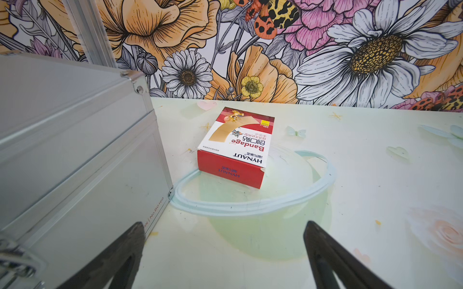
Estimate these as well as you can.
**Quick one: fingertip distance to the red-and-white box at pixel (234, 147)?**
Around 155 millimeters.

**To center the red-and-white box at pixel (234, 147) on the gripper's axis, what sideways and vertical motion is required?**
Right by 11 millimeters, down by 31 millimeters.

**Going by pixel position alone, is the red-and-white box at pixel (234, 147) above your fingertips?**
Yes.

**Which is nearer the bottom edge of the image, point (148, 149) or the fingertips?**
The fingertips.

